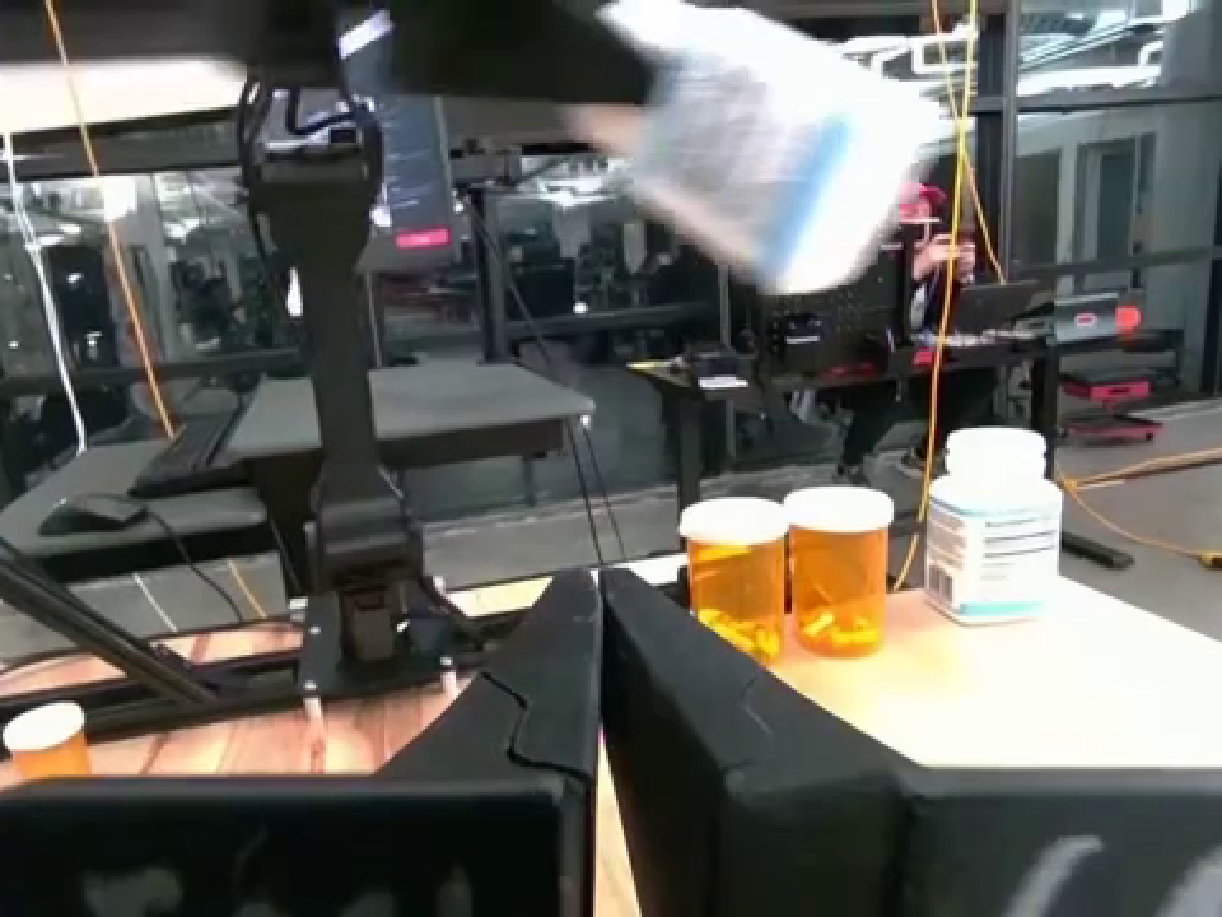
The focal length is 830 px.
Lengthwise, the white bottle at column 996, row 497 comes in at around 3.4 inches.
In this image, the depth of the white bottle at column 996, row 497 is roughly 14.0 inches.
